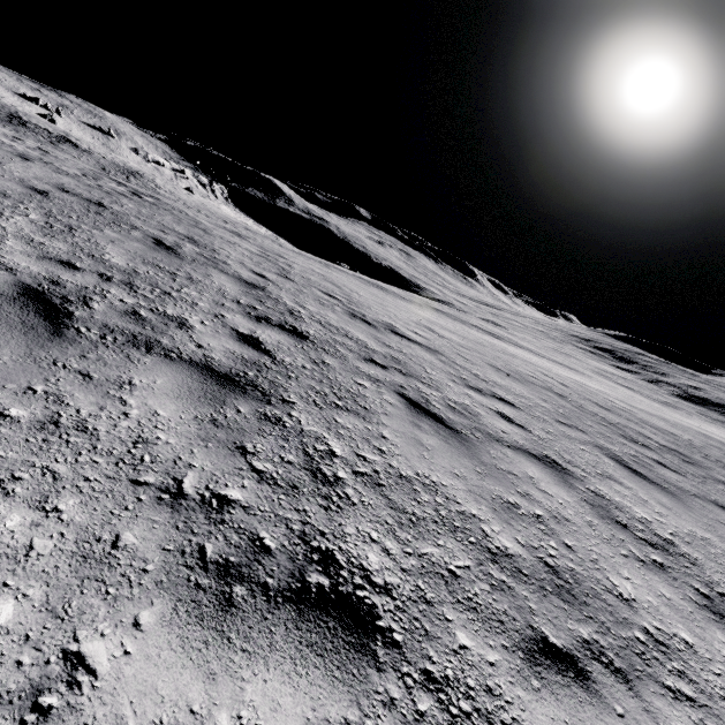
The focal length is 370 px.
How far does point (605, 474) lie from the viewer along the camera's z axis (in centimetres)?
540

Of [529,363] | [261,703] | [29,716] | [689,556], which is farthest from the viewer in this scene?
[529,363]

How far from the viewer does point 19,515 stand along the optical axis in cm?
163

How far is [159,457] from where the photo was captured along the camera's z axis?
2268mm

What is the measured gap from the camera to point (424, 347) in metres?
8.38

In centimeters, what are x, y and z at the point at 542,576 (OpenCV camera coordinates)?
(132, 158, 269)

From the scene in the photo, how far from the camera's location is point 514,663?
6.41ft

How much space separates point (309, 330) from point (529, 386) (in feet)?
20.3

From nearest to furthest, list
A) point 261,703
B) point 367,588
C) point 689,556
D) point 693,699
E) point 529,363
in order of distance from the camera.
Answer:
point 261,703
point 367,588
point 693,699
point 689,556
point 529,363

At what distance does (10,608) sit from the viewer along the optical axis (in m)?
1.34

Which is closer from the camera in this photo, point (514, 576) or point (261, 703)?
point (261, 703)

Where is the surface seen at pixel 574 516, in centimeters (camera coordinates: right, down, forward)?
(216, 158, 375)

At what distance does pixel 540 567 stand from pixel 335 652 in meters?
1.87

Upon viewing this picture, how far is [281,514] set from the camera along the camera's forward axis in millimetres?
2243

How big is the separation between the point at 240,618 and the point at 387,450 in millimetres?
2023

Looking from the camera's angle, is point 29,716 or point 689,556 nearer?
point 29,716

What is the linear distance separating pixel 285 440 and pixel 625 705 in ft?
8.41

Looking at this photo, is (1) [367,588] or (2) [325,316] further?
(2) [325,316]

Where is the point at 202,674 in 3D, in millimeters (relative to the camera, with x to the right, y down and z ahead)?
(-603, 1177, 1382)

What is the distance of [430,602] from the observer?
6.88 ft

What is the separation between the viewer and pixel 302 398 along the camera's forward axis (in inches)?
146

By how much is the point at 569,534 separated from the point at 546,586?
99 centimetres

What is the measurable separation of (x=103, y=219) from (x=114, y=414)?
20.2 ft
